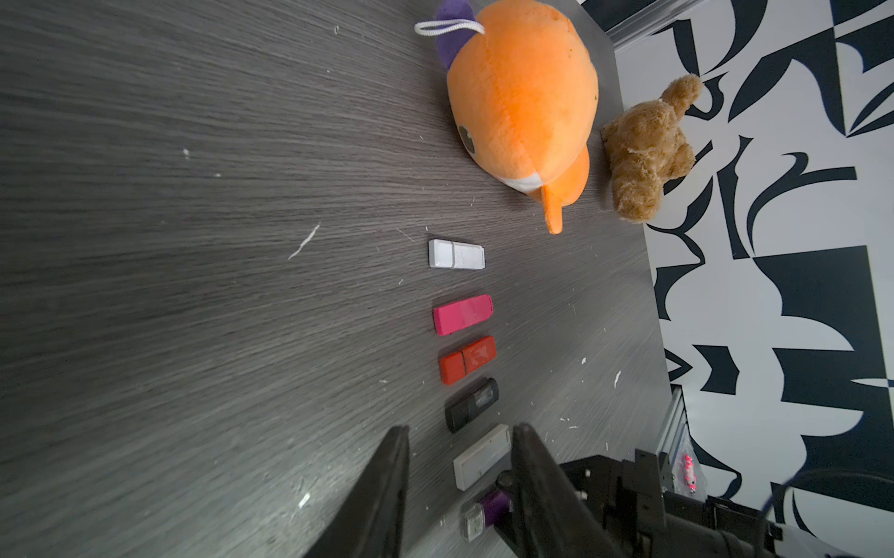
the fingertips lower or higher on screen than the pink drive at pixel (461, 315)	lower
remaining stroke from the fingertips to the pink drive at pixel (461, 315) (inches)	5.0
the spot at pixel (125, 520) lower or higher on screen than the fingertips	lower
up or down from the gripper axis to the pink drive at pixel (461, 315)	down
